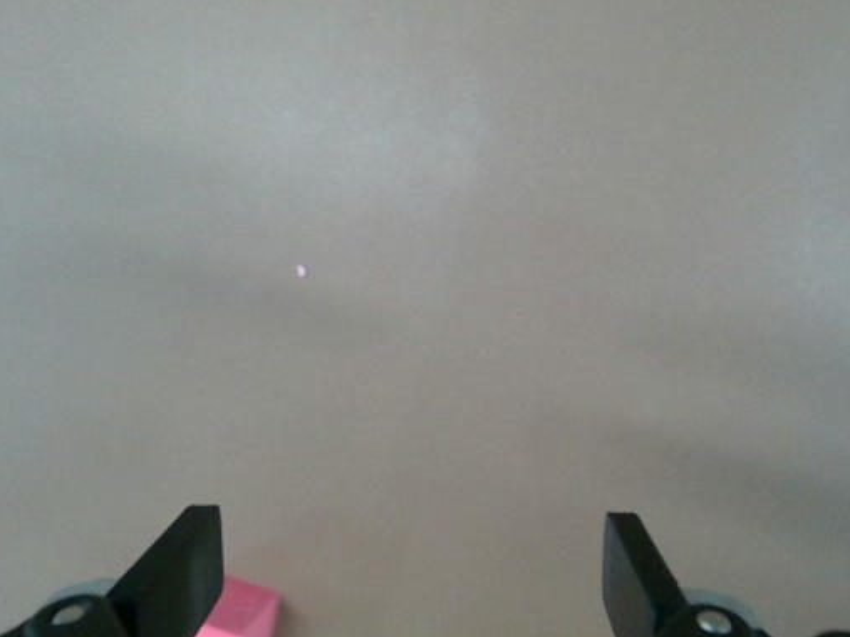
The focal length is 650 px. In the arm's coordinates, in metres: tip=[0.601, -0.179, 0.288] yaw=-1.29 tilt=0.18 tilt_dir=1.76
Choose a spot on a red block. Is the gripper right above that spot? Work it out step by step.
Red block: at (232, 634)
Going straight down, the gripper lands at: (513, 358)
Error right in the image ≈ -0.193 m
Error up in the image ≈ -0.188 m
Image right, in the arm's axes = (cos(yaw), sin(yaw)) = (cos(-1.29), sin(-1.29)) = (0.277, -0.961)
Image up, in the arm's axes = (-sin(yaw), cos(yaw)) = (0.961, 0.277)
Move = error right * image right + error up * image up = -0.193 * (0.277, -0.961) + (-0.188) * (0.961, 0.277) = (-0.234, 0.133) m
Target = tip + move = (0.601, -0.179) + (-0.234, 0.133) = (0.367, -0.046) m
Distance to move = sqrt((-0.234)^2 + 0.133^2) = 0.269 m
Lined up (within 0.02 m)? 0.269 >= 0.02, so no
